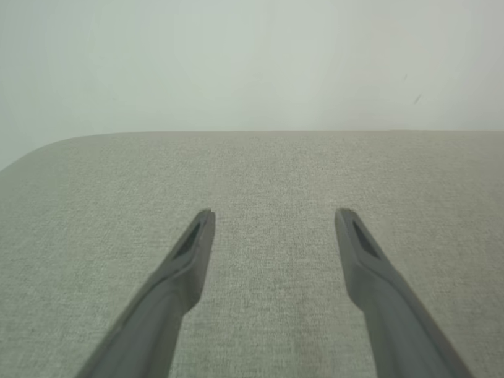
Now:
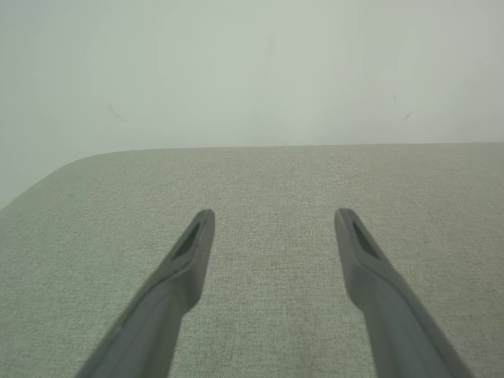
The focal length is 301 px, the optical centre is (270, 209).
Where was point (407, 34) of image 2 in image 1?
[422, 6]
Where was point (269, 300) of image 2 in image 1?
[272, 331]
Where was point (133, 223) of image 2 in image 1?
[105, 224]
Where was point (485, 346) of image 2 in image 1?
out of view
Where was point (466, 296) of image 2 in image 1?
out of view
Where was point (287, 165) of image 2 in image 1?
[289, 153]
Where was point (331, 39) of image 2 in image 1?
[337, 10]
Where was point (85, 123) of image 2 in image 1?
[60, 102]
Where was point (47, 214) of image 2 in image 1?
[4, 211]
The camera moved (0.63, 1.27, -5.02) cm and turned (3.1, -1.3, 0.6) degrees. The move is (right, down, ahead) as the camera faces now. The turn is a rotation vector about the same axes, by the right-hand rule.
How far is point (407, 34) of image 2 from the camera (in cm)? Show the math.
In image 1: (422, 6)
Lens distortion: too large to triangulate
Depth ≈ 53.4 cm
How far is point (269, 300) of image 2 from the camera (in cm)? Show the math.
In image 1: (272, 331)
Lens distortion: small
With the camera's turn undone = (272, 331) rotated by (-3.1, 1.3, -0.6) degrees = (280, 350)
Shift in y = 350 - 300 = 50 px
Pixels from centre = 350 - 209 = 141 px
Depth = (focal length * move down - pixels from centre * move ahead) / shift = (301 * 1.27 - 141 * (-5.02)) / 50 = (382.27 - (-707.82)) / 50 = 1090.09 / 50 = 21.8 cm
